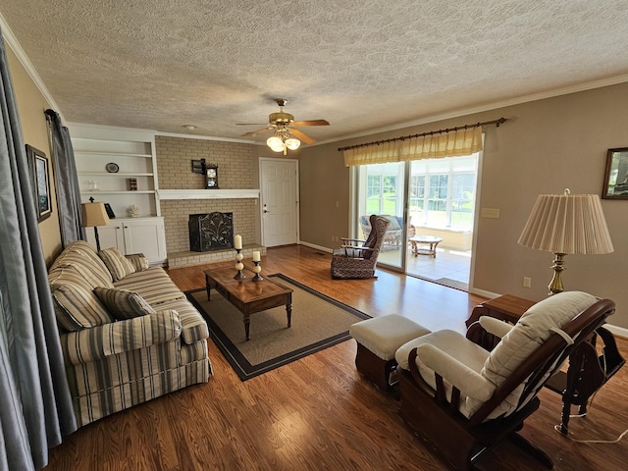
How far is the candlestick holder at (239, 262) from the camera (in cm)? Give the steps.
Edges: (239, 249), (239, 280)
Actual size ≈ 34.3 cm
Size in pixels = 280 - 249 = 31 px
Focal length ≈ 300 px
Depth = focal length · actual size / size in pixels = 300 · 34.3 / 31 = 331.9 cm
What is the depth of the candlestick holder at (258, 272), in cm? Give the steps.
Edges: (258, 260), (257, 281)
Actual size ≈ 22.3 cm
Size in pixels = √((258 - 257)² + (281 - 260)²) = 21 px
Depth = focal length · actual size / size in pixels = 300 · 22.3 / 21 = 318.6 cm
